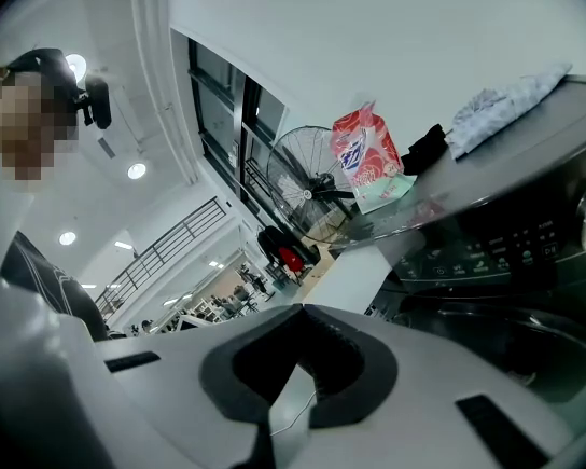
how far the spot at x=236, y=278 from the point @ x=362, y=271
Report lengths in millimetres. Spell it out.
Five thousand four hundred sixty-two millimetres.
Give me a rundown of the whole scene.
A dark gripper is at the bottom of a tilted view, with a dark appliance with a control panel on the right. A red and white bag, a small black item and a pale patterned cloth are on top of the appliance. Behind are a fan, tall windows, a railing and a big bright room, and a person with a blurred face is at the upper left.
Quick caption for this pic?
A tilted wide-angle view past a dark gripper shows a dark appliance with a bag and cloth on top, in a large white room with a fan and a railing.
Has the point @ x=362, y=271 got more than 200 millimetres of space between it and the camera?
Yes.
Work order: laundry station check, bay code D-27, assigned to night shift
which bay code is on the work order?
The bay code is D-27.
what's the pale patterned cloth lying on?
It's on top of the dark appliance with the control panel.
